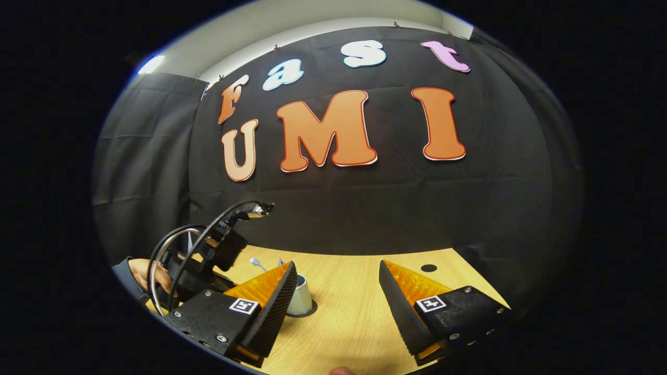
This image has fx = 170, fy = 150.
Prompt: Would the spot at (x=459, y=284) be farther from the viewpoint than the spot at (x=248, y=301)?
A: No
B: Yes
Response: B

Prompt: At what distance from the camera does the cup @ (x=303, y=298) appear?
A: 17 in
B: 11 in
Response: B

Prompt: I'm trying to tell which is farther from the camera, the spot at (x=452, y=109) or the spot at (x=321, y=311).
A: the spot at (x=452, y=109)
B: the spot at (x=321, y=311)
Response: A

Prompt: How far does the camera sit from the desktop @ (x=354, y=312)?
A: 5 in
B: 11 in
Response: B

Prompt: How far is the spot at (x=329, y=214) beyond the spot at (x=322, y=297) as seen from the camera?
A: 20 in
B: 10 in
C: 42 in
Response: B

Prompt: Camera distance of the spot at (x=307, y=154)?
A: 45 in
B: 91 in
C: 22 in
Response: C

